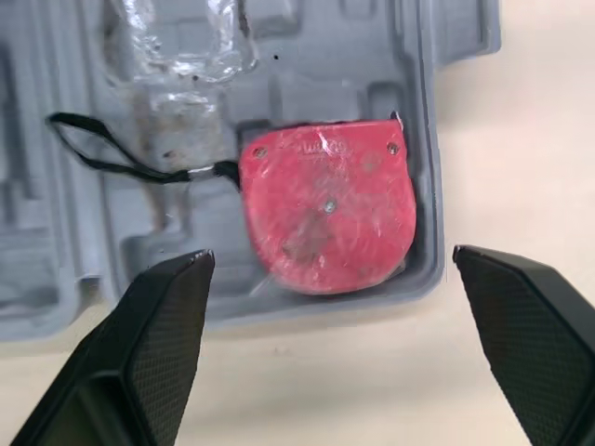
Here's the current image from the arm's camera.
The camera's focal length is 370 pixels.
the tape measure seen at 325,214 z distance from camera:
12.4 cm
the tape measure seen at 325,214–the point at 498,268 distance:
5.7 cm
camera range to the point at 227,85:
13.5 cm
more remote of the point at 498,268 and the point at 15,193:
the point at 15,193
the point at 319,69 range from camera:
13.7 cm
